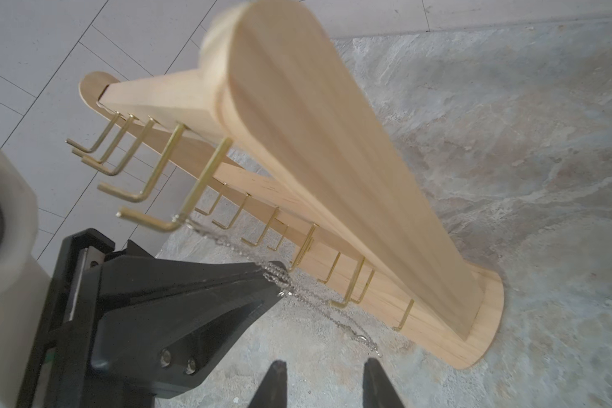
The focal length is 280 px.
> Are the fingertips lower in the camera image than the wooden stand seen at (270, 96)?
yes
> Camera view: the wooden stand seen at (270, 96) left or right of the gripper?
left
